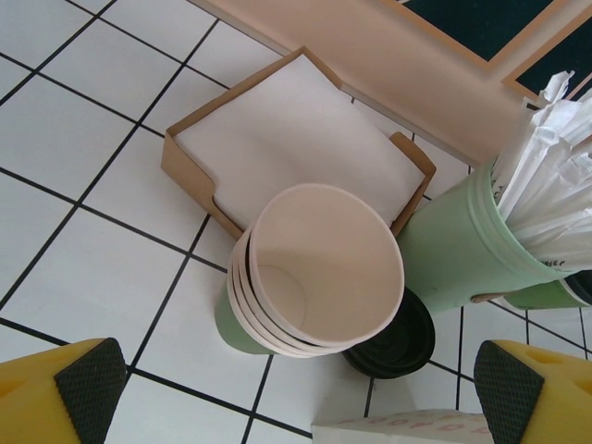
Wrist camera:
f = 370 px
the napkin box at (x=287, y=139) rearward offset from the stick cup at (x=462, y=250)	71 millimeters
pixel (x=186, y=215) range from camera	334 millimeters
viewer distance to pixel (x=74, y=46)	361 millimeters
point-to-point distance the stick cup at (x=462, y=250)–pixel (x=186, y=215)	239 millimeters
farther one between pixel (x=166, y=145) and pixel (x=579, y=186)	Pixel (x=166, y=145)
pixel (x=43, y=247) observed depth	279 millimeters
